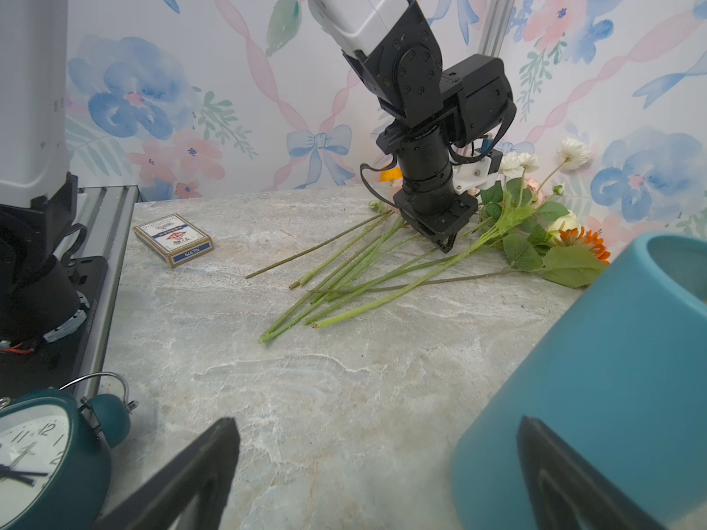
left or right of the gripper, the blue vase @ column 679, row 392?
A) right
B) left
A
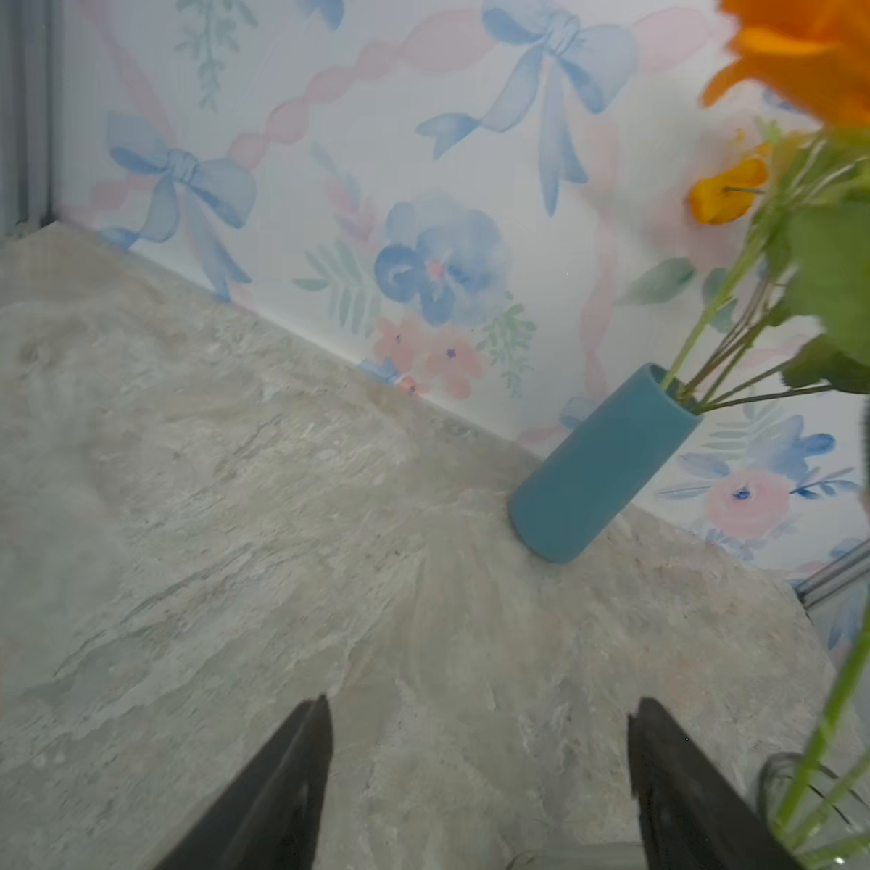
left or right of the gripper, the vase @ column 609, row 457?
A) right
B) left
A
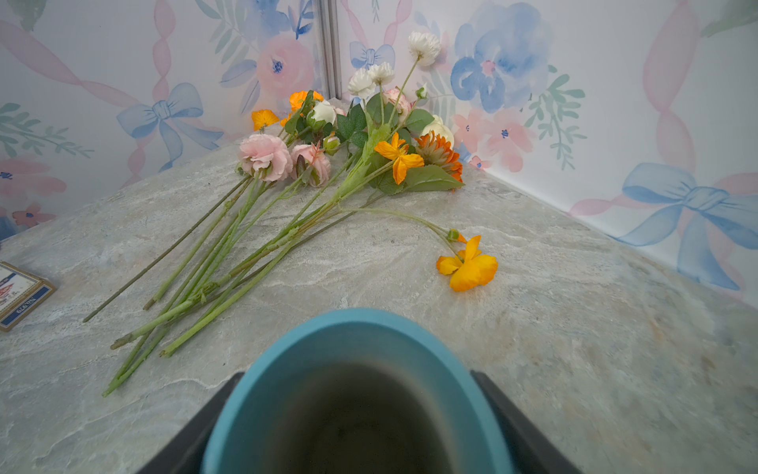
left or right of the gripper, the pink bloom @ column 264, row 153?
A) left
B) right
A
